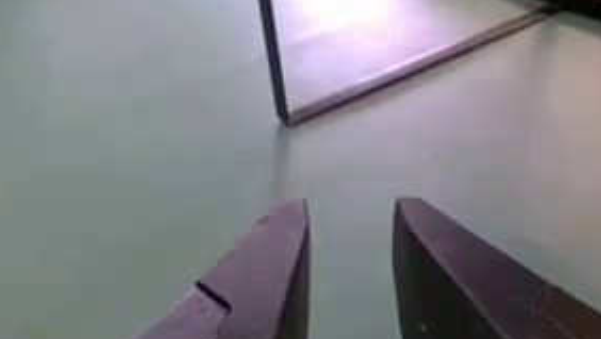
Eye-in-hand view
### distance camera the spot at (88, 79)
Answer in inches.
Around 16.7 inches.

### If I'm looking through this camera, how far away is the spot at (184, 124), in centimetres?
Roughly 37.5 centimetres from the viewpoint.

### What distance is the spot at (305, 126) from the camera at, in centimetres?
It's 36.3 centimetres away.

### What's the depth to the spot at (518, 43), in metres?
That's 0.413 metres.

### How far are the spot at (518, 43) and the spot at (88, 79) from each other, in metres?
Best guess: 0.264 metres.

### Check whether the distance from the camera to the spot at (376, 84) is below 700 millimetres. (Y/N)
Y.

